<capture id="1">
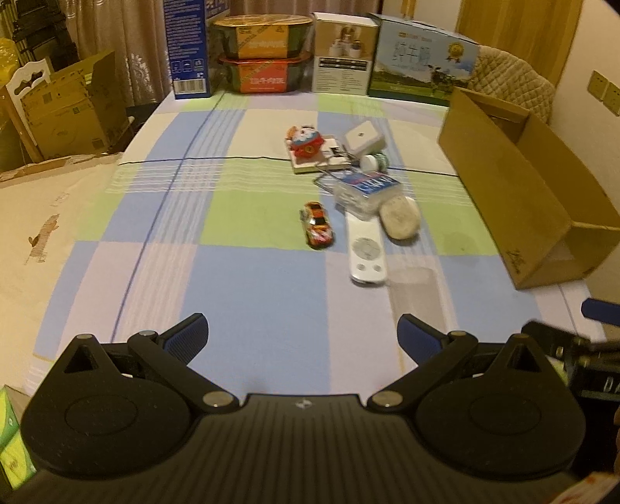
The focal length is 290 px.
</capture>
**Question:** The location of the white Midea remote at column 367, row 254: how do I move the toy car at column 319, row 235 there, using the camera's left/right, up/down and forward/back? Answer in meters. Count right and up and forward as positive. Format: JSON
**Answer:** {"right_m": 0.051, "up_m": -0.021, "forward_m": -0.012}

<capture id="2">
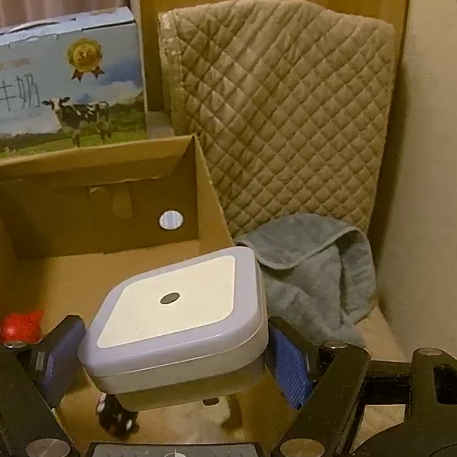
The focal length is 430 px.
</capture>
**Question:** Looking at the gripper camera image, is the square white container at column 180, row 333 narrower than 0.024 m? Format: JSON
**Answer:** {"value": false}

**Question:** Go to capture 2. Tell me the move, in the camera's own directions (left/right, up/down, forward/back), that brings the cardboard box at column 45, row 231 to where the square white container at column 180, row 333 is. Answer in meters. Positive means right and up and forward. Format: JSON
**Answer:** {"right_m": 0.138, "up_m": -0.020, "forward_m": -0.328}

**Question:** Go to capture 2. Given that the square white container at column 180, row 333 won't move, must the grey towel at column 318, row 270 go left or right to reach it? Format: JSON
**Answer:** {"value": "left"}

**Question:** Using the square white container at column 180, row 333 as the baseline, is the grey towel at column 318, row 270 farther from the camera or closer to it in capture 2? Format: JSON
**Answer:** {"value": "farther"}

